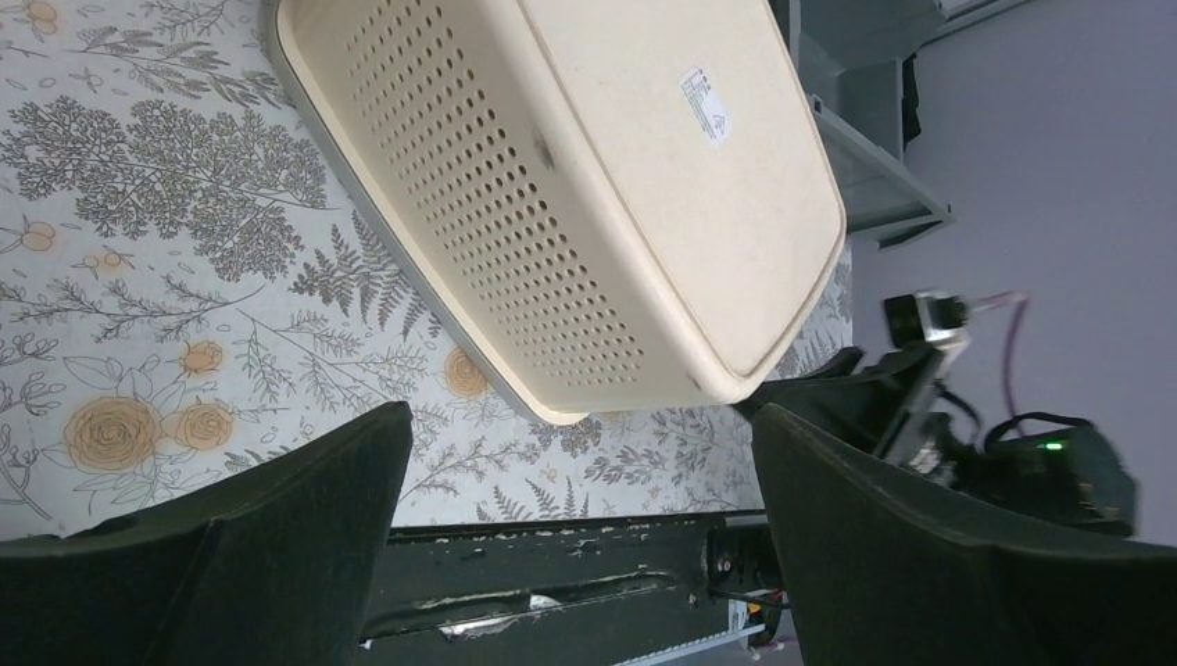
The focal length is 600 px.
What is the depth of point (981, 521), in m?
0.08
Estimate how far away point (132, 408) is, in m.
0.32
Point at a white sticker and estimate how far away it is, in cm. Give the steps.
Position in the image: (700, 96)
Edge pixels: (688, 70), (724, 141)
Size in pixels = sqrt((724 - 688)^2 + (141 - 70)^2) = 80 px
True size ≈ 4.6 cm
Distance from the camera = focal length * true size / size in pixels = 600 * 4.6 / 80 = 34.5 cm
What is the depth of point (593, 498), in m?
0.53
